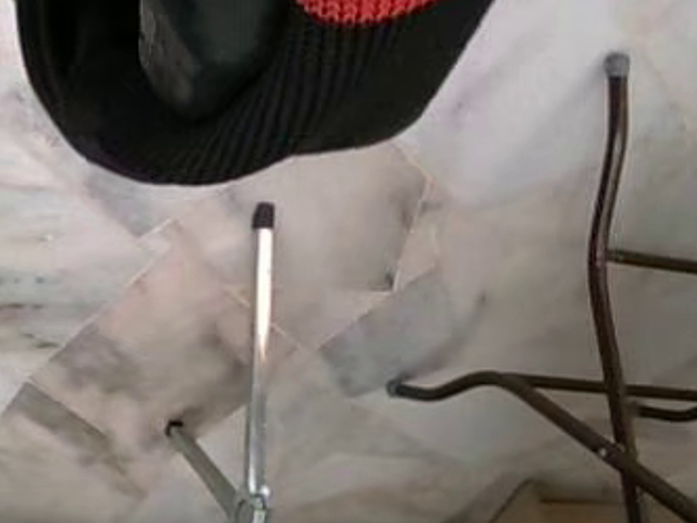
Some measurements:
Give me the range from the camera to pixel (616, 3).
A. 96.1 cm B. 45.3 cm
A. 96.1 cm
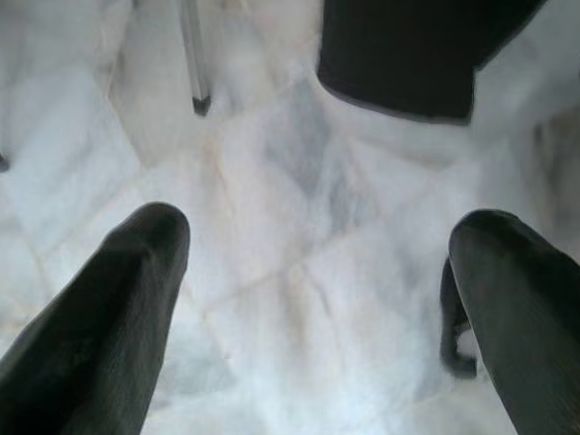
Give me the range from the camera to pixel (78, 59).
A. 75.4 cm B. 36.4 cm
A. 75.4 cm
